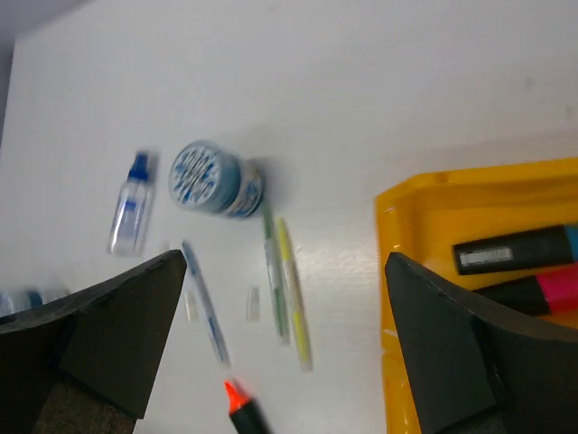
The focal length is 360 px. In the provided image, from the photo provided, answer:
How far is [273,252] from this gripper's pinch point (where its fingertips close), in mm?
205

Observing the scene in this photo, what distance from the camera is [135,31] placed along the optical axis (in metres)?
0.513

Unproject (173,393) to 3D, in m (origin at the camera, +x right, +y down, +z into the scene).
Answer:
(-0.134, 0.196, 0.384)

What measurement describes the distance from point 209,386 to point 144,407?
0.278 metres

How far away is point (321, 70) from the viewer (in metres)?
0.360

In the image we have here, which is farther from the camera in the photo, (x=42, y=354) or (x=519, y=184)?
(x=519, y=184)

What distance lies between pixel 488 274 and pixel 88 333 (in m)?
0.264

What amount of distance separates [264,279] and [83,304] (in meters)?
0.271

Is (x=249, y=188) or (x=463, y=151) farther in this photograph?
(x=249, y=188)

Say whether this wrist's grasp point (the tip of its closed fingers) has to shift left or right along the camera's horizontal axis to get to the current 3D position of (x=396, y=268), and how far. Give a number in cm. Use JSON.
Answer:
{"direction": "right", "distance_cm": 4.4}

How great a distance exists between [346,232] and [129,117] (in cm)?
35.9

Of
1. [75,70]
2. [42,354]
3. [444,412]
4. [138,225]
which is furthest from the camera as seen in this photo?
[75,70]

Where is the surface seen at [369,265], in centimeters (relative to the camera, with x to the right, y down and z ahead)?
(6.3, 4.4, 30.8)

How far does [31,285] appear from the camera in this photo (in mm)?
538

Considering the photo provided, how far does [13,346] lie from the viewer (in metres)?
0.062

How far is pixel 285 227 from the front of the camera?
1.153 ft

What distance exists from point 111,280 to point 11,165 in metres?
0.692

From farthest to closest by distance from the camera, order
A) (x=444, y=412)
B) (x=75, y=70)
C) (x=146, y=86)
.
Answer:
(x=75, y=70), (x=146, y=86), (x=444, y=412)

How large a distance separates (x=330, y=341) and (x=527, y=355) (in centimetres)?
27.2

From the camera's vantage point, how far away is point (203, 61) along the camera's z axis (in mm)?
440

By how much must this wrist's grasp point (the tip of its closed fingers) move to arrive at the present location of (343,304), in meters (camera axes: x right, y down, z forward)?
(0.047, 0.060, 0.165)

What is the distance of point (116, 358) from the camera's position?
0.096m

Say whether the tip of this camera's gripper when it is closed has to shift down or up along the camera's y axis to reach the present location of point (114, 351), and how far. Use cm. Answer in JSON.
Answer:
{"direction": "down", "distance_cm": 1.8}

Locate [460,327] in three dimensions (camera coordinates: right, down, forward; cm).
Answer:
(3.8, 2.6, 8.2)

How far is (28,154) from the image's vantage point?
0.601 metres

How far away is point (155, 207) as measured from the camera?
1.440 feet

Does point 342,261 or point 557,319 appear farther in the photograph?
point 342,261
